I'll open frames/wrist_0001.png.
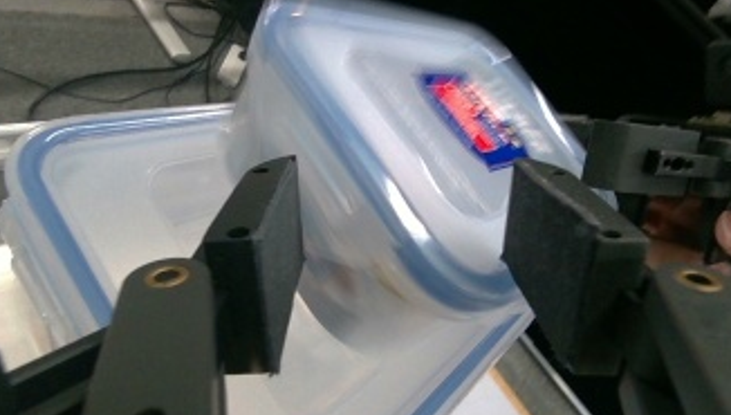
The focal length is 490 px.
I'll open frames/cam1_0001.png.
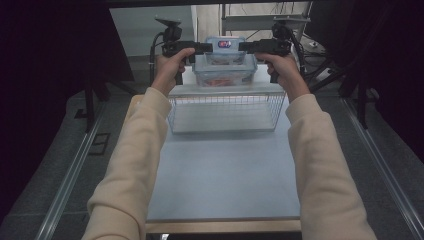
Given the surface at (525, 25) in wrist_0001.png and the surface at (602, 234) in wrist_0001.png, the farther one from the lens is the surface at (525, 25) in wrist_0001.png.
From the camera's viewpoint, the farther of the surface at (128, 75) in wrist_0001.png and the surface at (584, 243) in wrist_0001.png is the surface at (128, 75) in wrist_0001.png.
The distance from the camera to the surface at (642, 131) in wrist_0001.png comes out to sixteen centimetres.
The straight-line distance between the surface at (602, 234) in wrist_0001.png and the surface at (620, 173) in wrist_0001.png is ten centimetres.
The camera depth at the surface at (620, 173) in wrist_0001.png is seventeen centimetres.
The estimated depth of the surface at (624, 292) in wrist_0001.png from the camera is eight centimetres.
